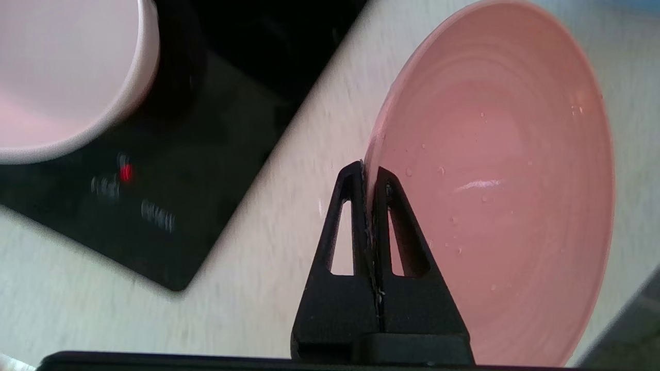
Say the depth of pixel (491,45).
Around 16 centimetres.
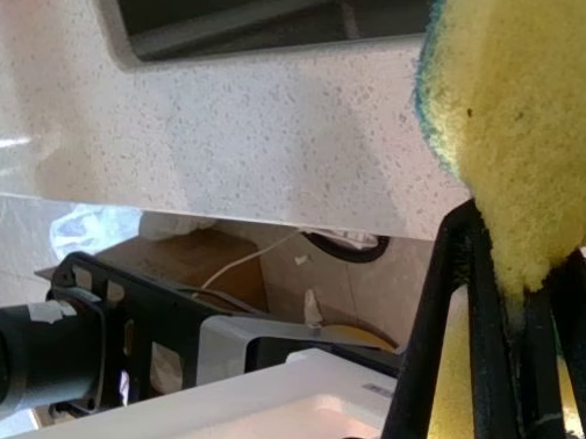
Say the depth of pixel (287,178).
Around 45 centimetres.
